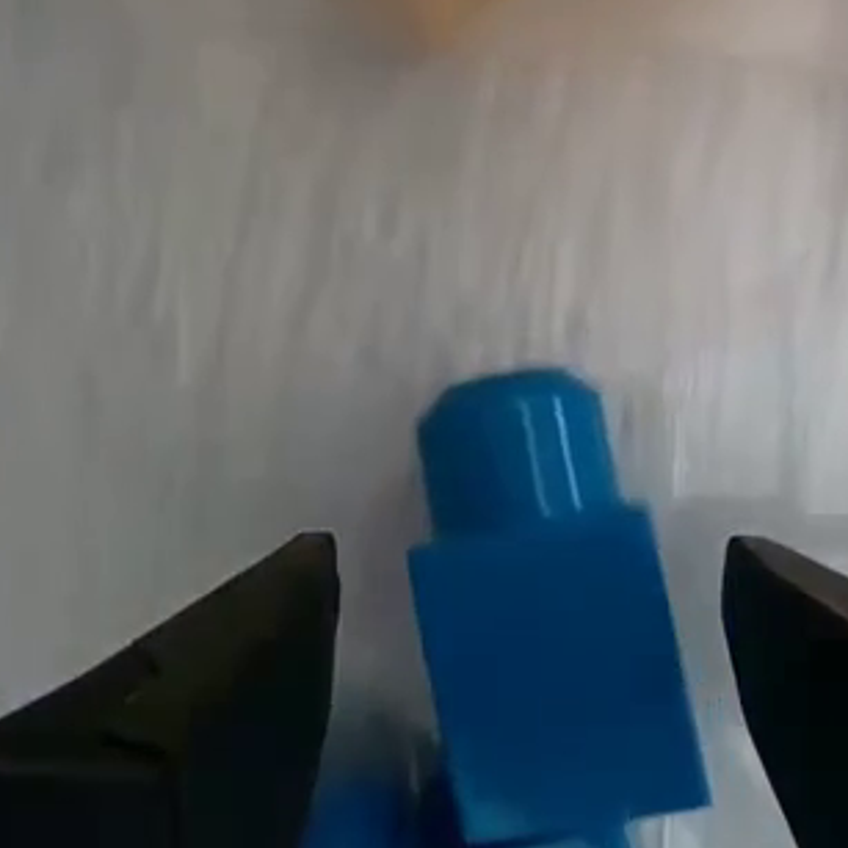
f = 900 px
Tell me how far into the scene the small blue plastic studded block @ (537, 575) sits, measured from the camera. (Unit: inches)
It's 4.5in away.
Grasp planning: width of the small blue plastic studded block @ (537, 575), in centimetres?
About 3.1cm, judging by the image.
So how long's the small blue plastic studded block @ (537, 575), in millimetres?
61mm or so.
